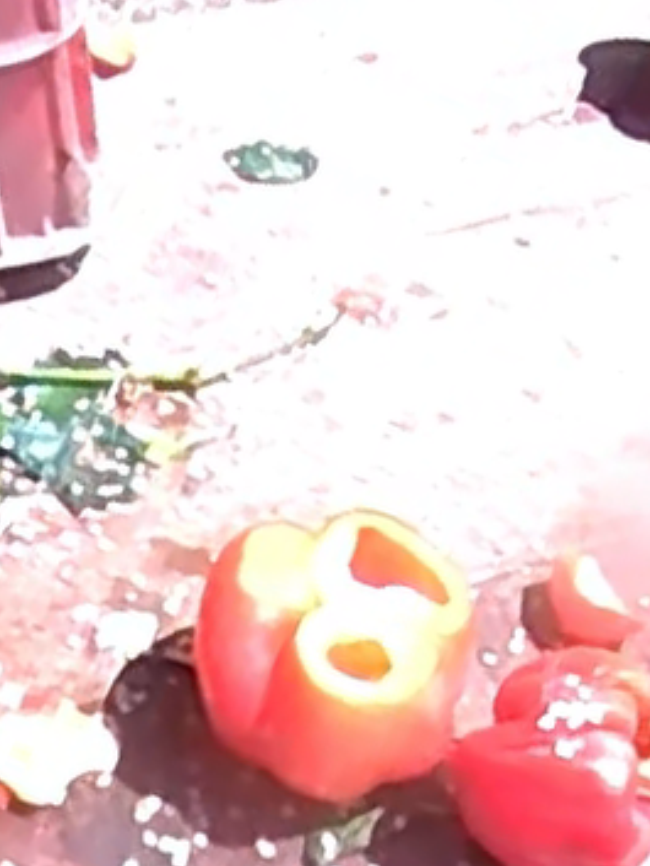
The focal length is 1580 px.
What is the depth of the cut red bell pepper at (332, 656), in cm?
51.4
